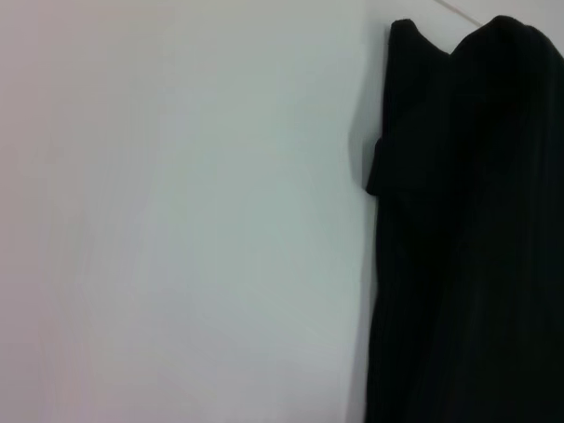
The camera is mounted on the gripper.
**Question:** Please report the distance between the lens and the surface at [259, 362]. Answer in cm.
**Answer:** 20.7 cm from the camera.

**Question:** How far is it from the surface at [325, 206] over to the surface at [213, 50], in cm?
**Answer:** I'd say 8.3 cm.

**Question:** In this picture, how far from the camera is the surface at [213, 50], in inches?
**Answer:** Its depth is about 9.7 in.

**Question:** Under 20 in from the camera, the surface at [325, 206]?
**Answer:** yes

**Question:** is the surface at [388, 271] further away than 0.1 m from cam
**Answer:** yes

